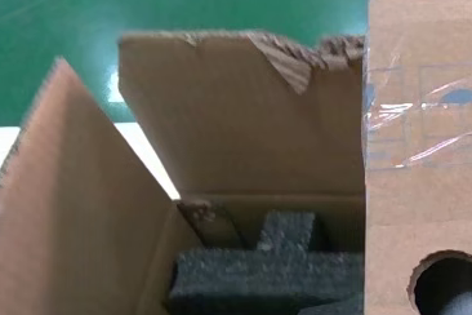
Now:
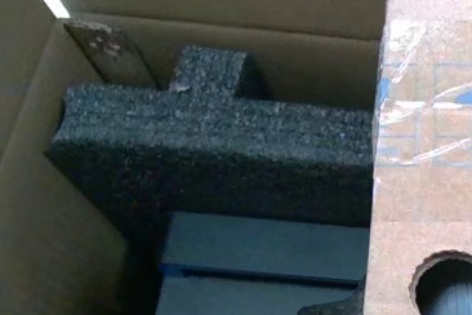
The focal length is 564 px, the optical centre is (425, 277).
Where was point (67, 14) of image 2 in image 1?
[179, 196]
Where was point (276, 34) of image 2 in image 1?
[338, 198]
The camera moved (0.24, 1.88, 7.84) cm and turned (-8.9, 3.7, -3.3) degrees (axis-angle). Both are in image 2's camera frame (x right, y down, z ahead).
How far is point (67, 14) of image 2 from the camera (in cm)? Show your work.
In image 1: (179, 196)
Lens distortion: too large to triangulate
Depth ≈ 35.7 cm
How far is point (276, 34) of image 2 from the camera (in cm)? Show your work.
In image 1: (338, 198)
Lens distortion: small
Without the rotation = (338, 198) rotated by (8.9, -3.7, 3.3) degrees = (304, 98)
Disparity in y = 98 − 34 = 64 px
Pixels from centre = 98 − 277 = -179 px
Depth = (focal length × move down − pixels from centre × move ahead) / disparity = (564 × 1.88 − (-179) × 7.84) / 64 = (1060.32 − (-1403.36)) / 64 = 2463.68 / 64 = 38.5 cm
